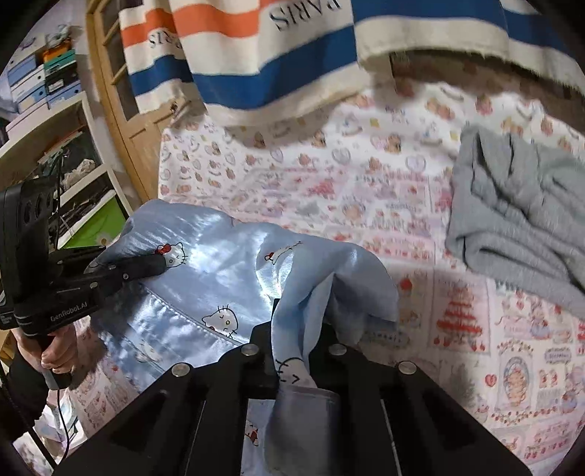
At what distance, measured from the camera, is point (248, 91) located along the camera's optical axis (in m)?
0.279

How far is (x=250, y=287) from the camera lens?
0.485 feet

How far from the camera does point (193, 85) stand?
15.13 inches

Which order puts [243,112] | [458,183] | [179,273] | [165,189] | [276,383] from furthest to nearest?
[165,189], [243,112], [458,183], [179,273], [276,383]

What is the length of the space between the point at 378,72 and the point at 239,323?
348mm

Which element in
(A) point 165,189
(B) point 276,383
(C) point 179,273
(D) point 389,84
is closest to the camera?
(B) point 276,383

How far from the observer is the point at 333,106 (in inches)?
12.39

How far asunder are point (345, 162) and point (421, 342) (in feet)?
1.071

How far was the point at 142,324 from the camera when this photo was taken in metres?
0.151

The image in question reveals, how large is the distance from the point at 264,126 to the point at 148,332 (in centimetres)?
38.8

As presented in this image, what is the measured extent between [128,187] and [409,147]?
1.353m

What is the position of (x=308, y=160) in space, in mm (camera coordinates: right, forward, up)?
(30, 406, 145)

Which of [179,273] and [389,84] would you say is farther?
[389,84]

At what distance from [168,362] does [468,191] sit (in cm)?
31.3

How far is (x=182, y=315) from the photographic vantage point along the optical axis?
0.146 m

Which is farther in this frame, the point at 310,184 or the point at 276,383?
the point at 310,184

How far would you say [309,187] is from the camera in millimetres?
323

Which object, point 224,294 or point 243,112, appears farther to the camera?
point 243,112

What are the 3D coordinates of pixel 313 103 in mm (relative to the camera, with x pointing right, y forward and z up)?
(32, 303, 206)

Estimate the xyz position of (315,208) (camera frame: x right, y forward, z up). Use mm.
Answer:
(28, 275, 37)

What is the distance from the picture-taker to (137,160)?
0.994 metres

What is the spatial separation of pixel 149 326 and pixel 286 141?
0.372 meters

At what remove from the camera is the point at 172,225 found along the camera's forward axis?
191 millimetres
